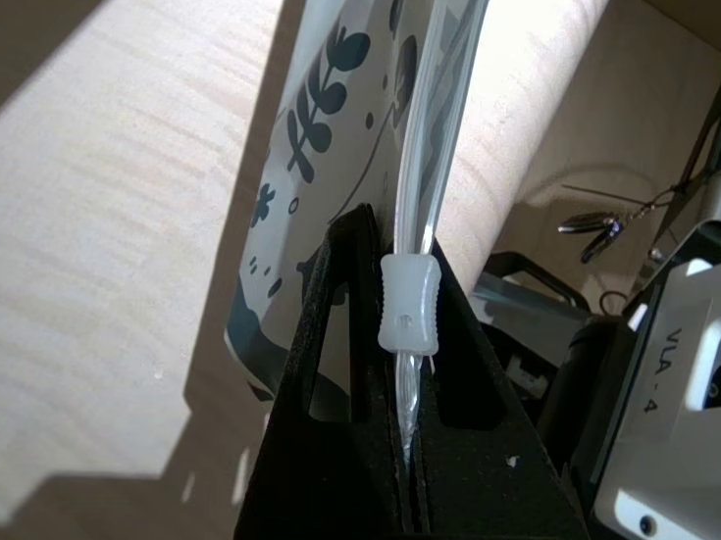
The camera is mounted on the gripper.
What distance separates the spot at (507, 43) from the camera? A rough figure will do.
From where the picture was taken, the spot at (507, 43) is about 33 cm away.
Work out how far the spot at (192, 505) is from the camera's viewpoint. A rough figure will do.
In camera coordinates, the spot at (192, 505) has a depth of 22 cm.
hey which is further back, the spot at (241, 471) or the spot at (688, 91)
In this photo, of the spot at (241, 471) and the spot at (688, 91), the more distant one is the spot at (688, 91).
